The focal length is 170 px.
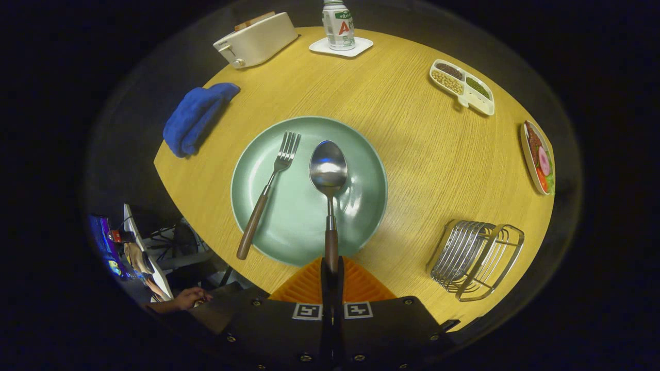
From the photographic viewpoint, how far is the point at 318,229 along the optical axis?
20.3cm

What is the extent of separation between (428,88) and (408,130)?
129 mm

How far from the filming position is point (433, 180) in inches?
7.95

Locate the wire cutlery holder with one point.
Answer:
(477, 258)

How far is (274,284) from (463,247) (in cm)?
26.7

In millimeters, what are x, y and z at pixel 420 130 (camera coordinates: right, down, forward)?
(128, -106, 212)

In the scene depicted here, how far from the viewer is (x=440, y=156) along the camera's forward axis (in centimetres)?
20.3

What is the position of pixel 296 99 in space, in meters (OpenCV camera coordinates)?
(-0.065, -0.183, 0.243)

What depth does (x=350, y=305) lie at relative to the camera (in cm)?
6.5

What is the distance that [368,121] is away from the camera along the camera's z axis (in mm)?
223

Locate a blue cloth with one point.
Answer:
(198, 118)

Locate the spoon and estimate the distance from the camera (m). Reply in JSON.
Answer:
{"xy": [329, 190], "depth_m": 0.179}

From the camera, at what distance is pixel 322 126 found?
0.211 m

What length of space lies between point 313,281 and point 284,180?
0.155 m

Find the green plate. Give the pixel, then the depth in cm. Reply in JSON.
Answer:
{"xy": [304, 226], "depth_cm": 20.6}

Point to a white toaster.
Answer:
(256, 40)

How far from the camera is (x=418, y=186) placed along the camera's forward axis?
0.204 m

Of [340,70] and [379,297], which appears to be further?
[340,70]

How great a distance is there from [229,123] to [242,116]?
32 mm

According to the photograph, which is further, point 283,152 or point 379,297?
point 283,152

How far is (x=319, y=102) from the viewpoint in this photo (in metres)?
0.236

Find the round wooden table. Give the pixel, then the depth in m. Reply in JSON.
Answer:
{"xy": [412, 154], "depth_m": 0.210}
